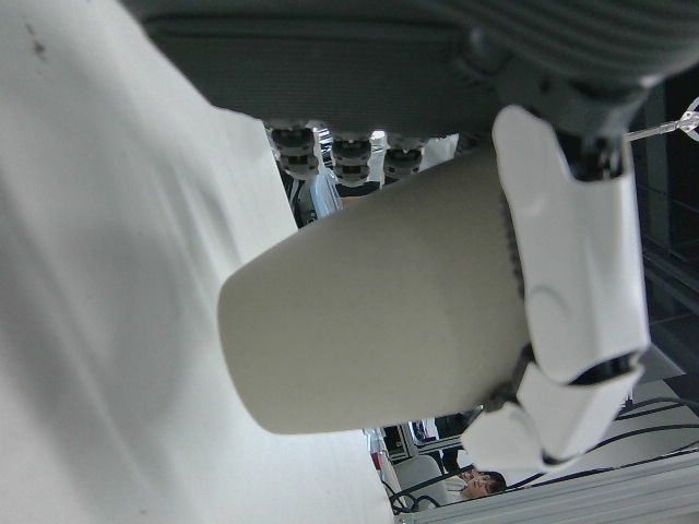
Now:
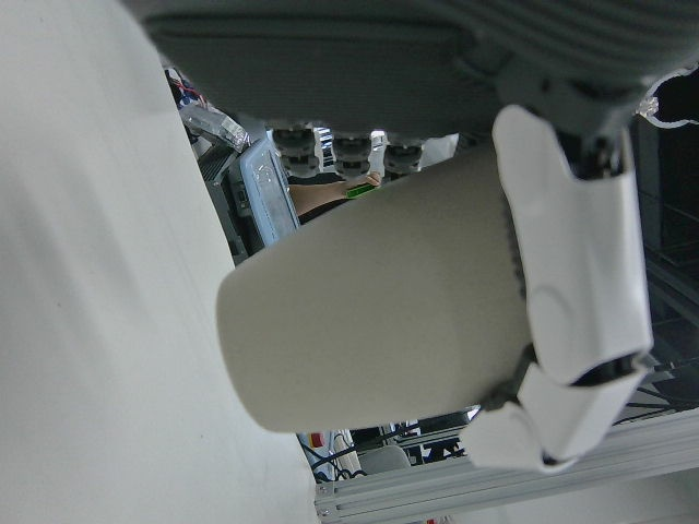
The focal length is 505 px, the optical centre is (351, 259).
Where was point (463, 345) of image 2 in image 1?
moved
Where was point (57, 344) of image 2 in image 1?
[239, 428]
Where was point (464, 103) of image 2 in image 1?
on the gripper
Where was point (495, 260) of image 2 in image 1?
moved
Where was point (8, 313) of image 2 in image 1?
[208, 407]
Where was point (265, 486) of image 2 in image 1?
out of view
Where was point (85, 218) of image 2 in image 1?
hidden
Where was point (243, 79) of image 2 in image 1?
on the gripper
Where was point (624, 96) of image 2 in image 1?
on the gripper
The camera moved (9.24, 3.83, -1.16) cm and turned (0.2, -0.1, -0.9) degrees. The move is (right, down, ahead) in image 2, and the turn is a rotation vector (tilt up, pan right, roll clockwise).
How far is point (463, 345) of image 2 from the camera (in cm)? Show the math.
Same point in image 1: it moved, so can't triangulate
Depth ≈ 10.1 cm
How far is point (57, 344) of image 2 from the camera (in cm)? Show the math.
Same point in image 1: (239, 428)
Lens distortion: small
With the camera's turn undone = (239, 428) rotated by (-0.2, 0.1, 0.9) degrees = (237, 428)
Shift in x = 237 - 57 = 180 px
Pixels from centre = 237 - 351 = -114 px
Depth = (focal length × move right - pixels from centre × move ahead) / shift = (505 × 9.24 - (-114) × (-1.16)) / 180 = (4666.2 - 132.24) / 180 = 4533.96 / 180 = 25.2 cm
